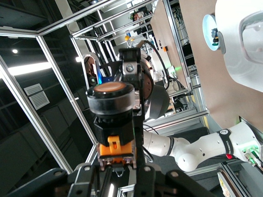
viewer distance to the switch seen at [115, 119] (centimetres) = 11.7
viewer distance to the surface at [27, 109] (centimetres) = 96.9
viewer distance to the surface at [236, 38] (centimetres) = 37.1
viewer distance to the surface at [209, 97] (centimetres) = 130.0
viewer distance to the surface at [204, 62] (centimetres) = 111.4
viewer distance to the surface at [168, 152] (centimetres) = 83.3
